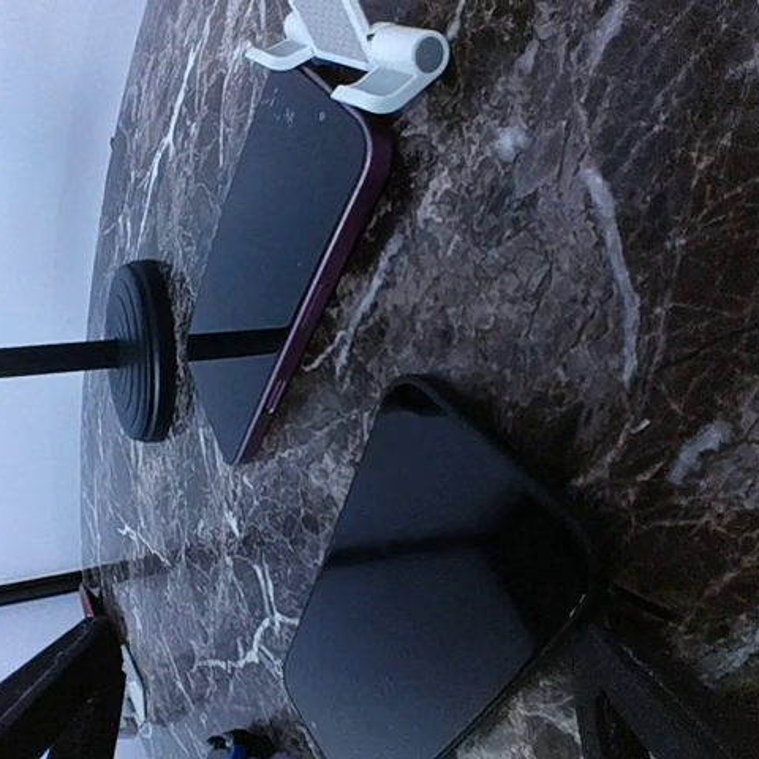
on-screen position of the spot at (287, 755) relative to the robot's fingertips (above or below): below
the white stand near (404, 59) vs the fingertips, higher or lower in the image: higher
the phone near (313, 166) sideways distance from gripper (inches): left: 0.4
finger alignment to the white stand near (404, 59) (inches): right: 0.5, then up: 4.2
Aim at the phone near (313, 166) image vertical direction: up
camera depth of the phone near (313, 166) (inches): 5.7
